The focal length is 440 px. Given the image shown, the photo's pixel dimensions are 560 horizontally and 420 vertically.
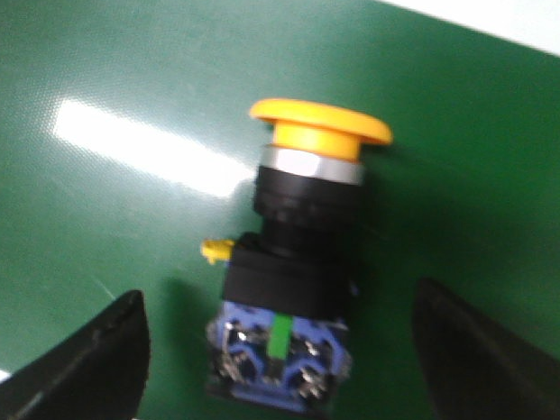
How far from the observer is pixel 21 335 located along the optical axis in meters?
0.146

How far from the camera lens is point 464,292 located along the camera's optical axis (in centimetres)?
14.1

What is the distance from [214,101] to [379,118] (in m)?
0.052

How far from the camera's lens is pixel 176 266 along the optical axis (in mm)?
143

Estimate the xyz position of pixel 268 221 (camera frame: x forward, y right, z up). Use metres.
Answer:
(0.112, -0.003, -0.003)

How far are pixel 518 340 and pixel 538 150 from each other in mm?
77

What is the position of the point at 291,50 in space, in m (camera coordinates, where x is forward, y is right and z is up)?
(0.139, 0.004, 0.050)

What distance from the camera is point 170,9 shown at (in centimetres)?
14.0

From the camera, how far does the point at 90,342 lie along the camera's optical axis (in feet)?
0.285

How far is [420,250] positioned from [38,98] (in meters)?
0.131

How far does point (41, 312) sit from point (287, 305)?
8.8 cm

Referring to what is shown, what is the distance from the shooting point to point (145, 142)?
0.142 m

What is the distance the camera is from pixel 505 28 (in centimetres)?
14.0

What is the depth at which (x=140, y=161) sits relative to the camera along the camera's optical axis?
14.2cm

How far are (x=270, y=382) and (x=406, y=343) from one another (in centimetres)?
5.1

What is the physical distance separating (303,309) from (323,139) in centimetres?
4.1

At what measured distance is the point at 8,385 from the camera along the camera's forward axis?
0.074 m

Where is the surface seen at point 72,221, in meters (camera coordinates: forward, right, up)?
(0.144, -0.067, -0.004)
